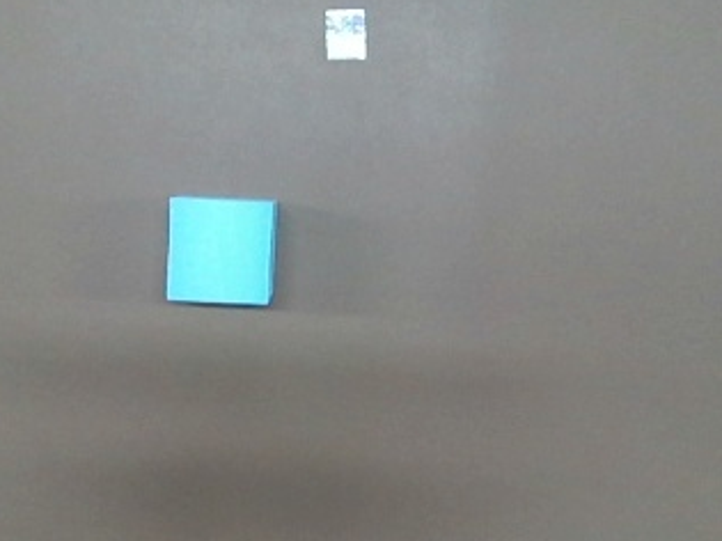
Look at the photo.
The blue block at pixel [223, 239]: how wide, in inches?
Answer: It's about 2.5 in across.
